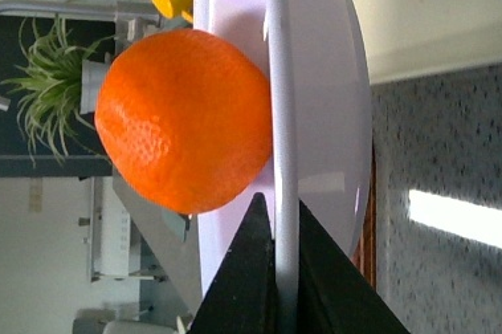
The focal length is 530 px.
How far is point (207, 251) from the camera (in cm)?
21.2
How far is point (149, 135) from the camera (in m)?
0.147
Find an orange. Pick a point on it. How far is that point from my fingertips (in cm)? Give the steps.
Where the fingertips would meet: at (259, 209), depth ≈ 10.0 cm
Orange: at (183, 102), depth ≈ 14.5 cm
Ahead = object depth - fingertip depth = 14.5 - 10.0 = 4.5 cm
Right of the fingertips ≈ -1.7 cm
Down from the fingertips ≈ -1.9 cm
Straight-line distance = √(ahead² + right² + down²) = √(4.5² + (-1.7)² + (-1.9)²) = 5.2 cm
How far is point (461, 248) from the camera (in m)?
0.247
